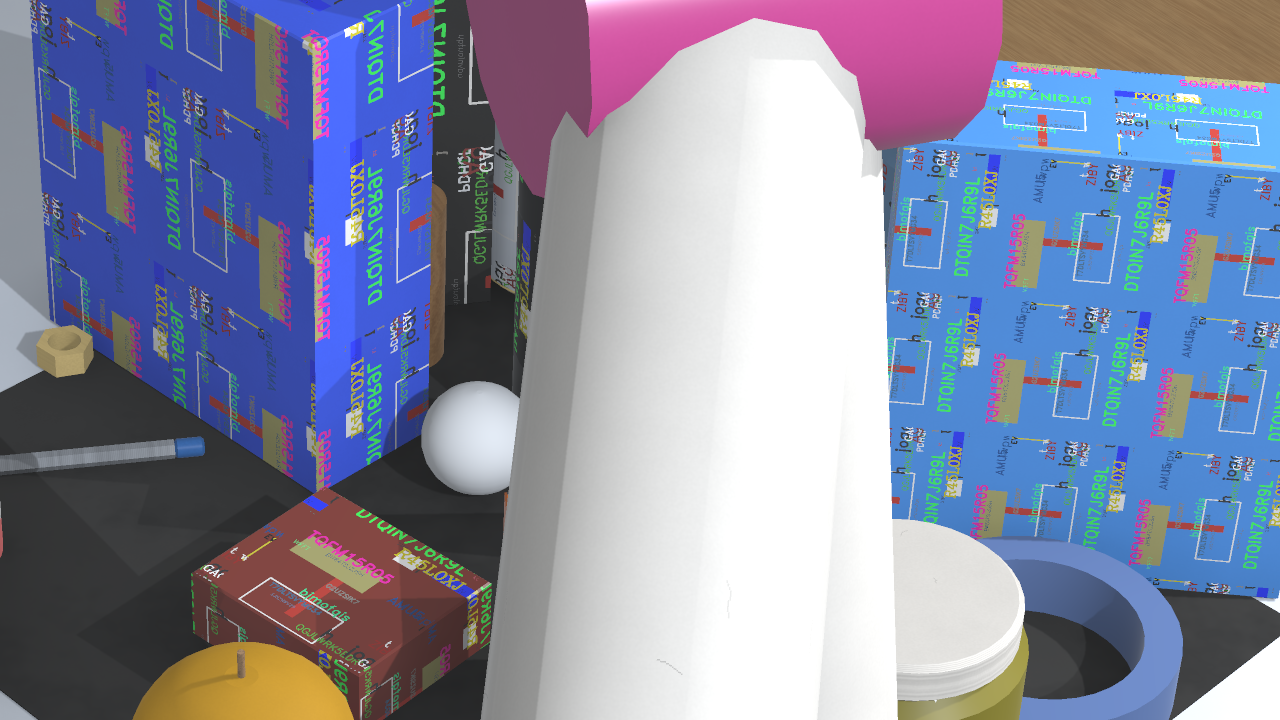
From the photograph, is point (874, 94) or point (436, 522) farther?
point (436, 522)

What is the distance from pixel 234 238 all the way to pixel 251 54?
0.276 feet

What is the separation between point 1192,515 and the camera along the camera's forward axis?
1251 mm

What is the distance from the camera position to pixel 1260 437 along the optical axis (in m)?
1.228

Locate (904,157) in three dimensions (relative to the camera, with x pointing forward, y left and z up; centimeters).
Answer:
(117.2, -9.0, 6.9)

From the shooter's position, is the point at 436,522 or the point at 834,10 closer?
the point at 834,10

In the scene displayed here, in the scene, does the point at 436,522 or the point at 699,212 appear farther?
the point at 436,522

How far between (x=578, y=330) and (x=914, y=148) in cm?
42.5

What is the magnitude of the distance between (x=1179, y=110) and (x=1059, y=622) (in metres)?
0.196

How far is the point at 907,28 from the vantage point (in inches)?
31.54

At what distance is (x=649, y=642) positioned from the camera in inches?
28.55

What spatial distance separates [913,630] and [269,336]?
1.045 feet

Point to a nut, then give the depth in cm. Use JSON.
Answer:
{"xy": [64, 351], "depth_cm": 134.2}

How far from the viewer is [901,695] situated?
1052 mm

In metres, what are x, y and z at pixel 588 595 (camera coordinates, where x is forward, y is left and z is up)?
(0.733, 0.011, -0.050)

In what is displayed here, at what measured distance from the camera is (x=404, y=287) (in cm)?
127.7

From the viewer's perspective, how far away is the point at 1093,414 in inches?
48.35

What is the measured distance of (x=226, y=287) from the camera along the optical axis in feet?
4.188
